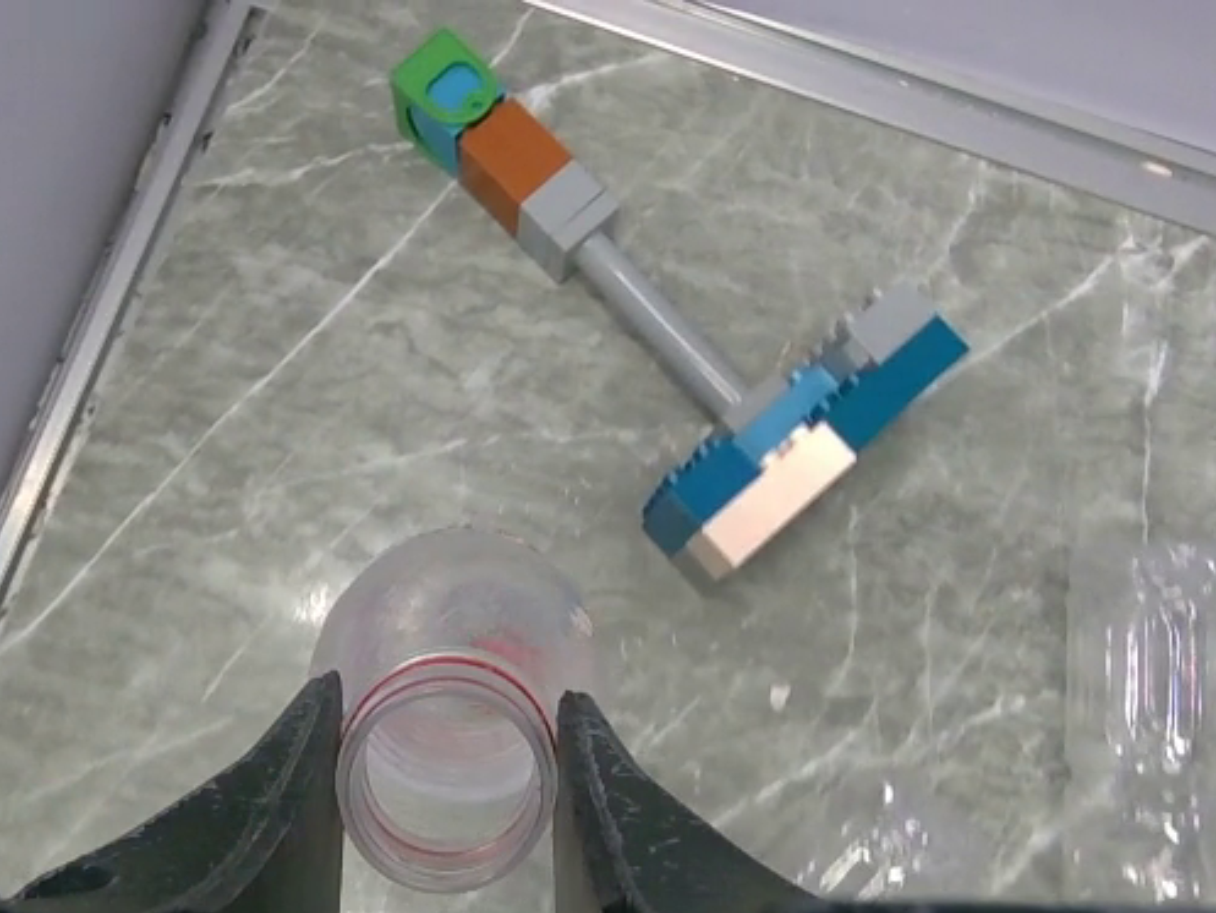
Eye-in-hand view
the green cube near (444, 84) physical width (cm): 4.5
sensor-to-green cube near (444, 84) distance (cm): 40.6
